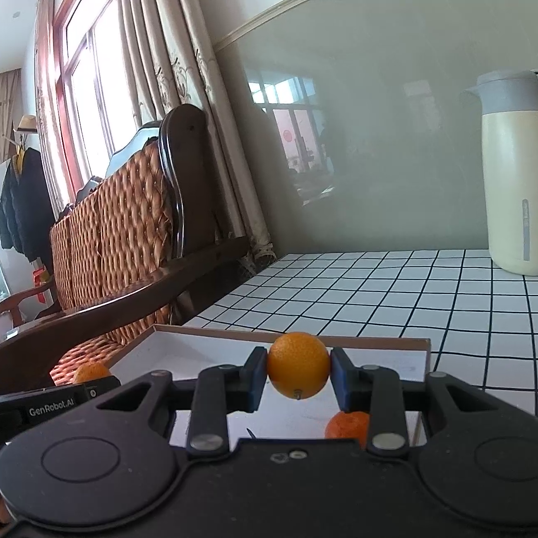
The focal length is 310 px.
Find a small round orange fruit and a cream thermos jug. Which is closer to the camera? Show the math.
Small round orange fruit: pixel (298, 359), depth ≈ 12.7 cm
Cream thermos jug: pixel (525, 176), depth ≈ 28.5 cm
Compare the depths: 12.7 < 28.5
Closer: small round orange fruit
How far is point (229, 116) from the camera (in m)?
0.61
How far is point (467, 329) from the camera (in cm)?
28.4
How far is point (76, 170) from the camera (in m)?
1.45
